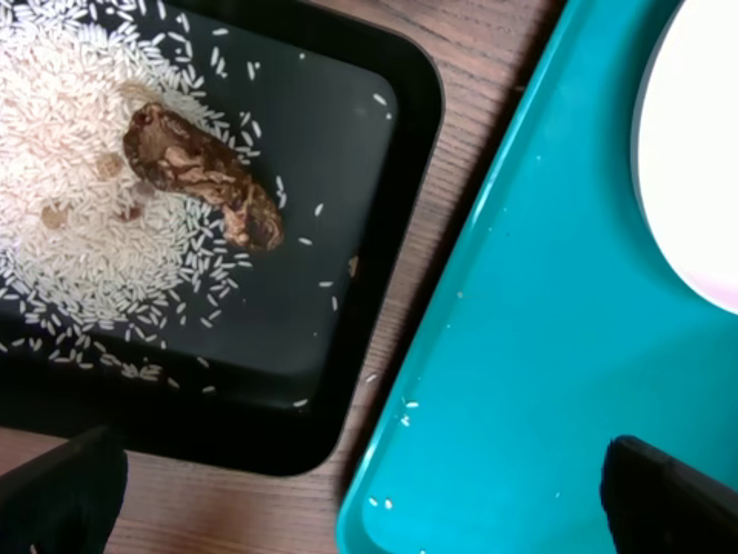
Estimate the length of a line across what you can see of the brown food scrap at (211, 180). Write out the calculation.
Real size ≈ 7.0 cm
Edges: (129, 122), (282, 231)
Size in the image = √((282 − 129)² + (231 − 122)²) = 188 px
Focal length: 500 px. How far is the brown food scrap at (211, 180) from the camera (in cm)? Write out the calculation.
Distance = focal length × real size ÷ size in the image = 500 × 7.0 ÷ 188 = 18.6 cm
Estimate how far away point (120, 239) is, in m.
0.21
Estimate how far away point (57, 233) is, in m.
0.21
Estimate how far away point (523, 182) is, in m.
0.23
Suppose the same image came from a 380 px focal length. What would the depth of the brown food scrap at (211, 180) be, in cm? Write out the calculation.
Distance = focal length × real size ÷ size in the image = 380 × 7.0 ÷ 188 = 14.1 cm
